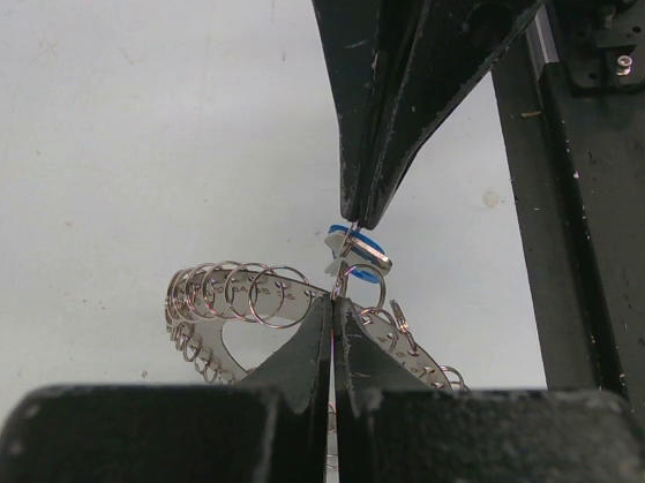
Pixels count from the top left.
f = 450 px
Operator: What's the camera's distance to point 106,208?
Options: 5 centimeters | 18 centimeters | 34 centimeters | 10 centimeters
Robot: 34 centimeters
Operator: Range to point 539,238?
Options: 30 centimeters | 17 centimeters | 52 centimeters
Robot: 30 centimeters
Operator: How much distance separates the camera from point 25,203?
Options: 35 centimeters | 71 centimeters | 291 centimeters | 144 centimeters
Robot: 35 centimeters
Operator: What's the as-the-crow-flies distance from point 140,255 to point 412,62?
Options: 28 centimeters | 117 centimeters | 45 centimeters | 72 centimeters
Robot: 28 centimeters
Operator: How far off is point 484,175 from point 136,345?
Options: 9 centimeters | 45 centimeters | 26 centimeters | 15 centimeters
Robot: 26 centimeters
